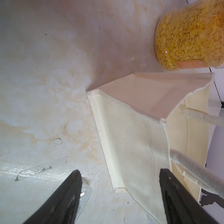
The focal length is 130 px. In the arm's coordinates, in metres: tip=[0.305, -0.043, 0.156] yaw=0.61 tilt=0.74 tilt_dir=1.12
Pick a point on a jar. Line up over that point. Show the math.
Jar: pixel (196, 34)
Spot straight below the gripper: (64, 131)
Gap right in the image ≈ 0.221 m
Gap up in the image ≈ 0.159 m
Image right, in the arm's axes = (cos(yaw), sin(yaw)) = (cos(0.61), sin(0.61)) = (0.820, 0.573)
Image up, in the arm's axes = (-sin(yaw), cos(yaw)) = (-0.573, 0.820)
Move = gap right * image right + gap up * image up = 0.221 * (0.820, 0.573) + 0.159 * (-0.573, 0.820) = (0.090, 0.257) m
Target = tip + move = (0.305, -0.043) + (0.090, 0.257) = (0.395, 0.214) m
Distance to move = sqrt(0.090^2 + 0.257^2) = 0.272 m
Lined up before moving (within 0.02 m)? 0.272 >= 0.02, so no
